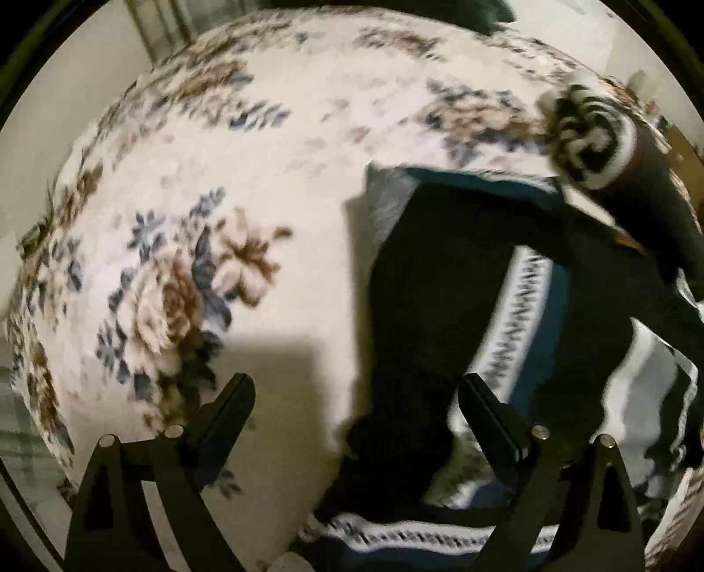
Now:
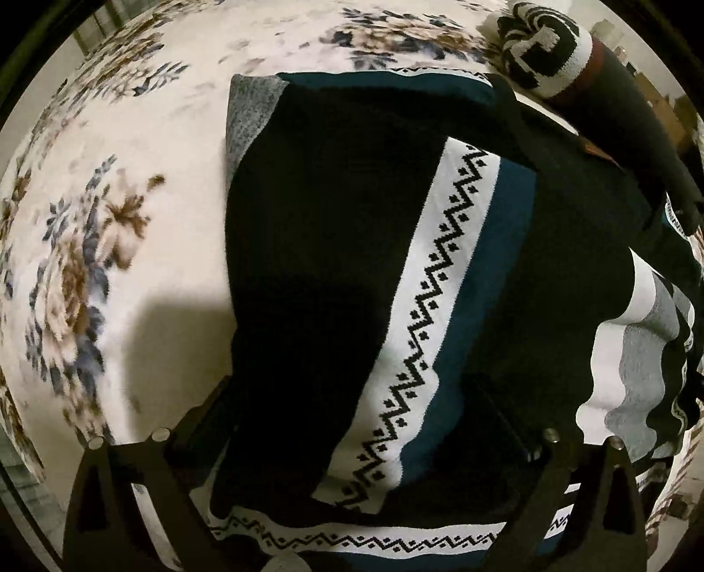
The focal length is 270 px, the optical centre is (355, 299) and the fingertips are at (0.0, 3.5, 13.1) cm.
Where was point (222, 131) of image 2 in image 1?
[342, 198]
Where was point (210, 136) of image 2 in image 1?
[330, 200]
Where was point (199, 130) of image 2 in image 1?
[318, 191]
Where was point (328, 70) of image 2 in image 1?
[430, 161]
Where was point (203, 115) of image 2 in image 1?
[320, 176]
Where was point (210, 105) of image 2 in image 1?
[326, 167]
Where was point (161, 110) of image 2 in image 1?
[270, 156]
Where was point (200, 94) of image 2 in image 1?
[312, 151]
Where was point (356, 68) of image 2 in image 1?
[450, 160]
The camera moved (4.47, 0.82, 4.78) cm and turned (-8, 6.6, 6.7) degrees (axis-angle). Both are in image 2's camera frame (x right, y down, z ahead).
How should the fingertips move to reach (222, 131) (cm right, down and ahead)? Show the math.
Same point in image 1: (342, 198)
Lens distortion: too large to triangulate
Depth: about 13.7 cm
Right of the camera: about -8.8 cm
Down from the camera: about -11.1 cm
From the fingertips = (right, down, depth) - fingertips = (-8.8, -11.1, 13.7) - (0.0, 3.5, 13.1) = (-8.8, -14.6, 0.6) cm
If I closed now, would that point be between the fingertips? no
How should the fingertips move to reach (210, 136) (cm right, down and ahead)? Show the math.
Same point in image 1: (330, 200)
Lens distortion: too large to triangulate
Depth: about 13.6 cm
Right of the camera: about -9.7 cm
Down from the camera: about -10.8 cm
From the fingertips = (right, down, depth) - fingertips = (-9.7, -10.8, 13.6) - (0.0, 3.5, 13.1) = (-9.7, -14.3, 0.5) cm
If I closed now, would that point be between the fingertips? no
